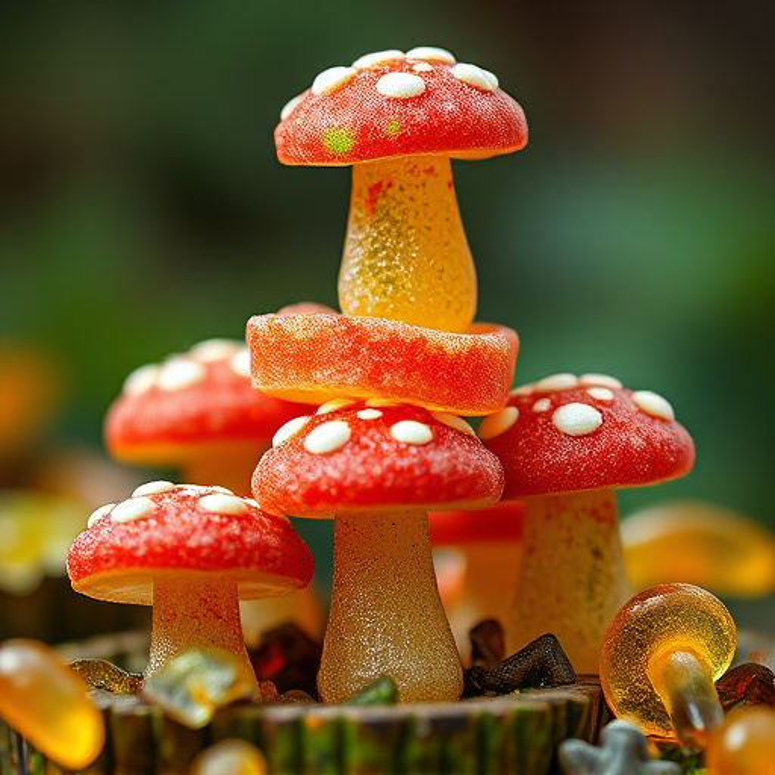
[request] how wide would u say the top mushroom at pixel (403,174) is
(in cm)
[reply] Roughly 2.9 centimeters.
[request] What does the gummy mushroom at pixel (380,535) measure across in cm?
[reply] Roughly 2.7 centimeters.
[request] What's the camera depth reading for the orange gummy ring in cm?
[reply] Roughly 19.7 centimeters.
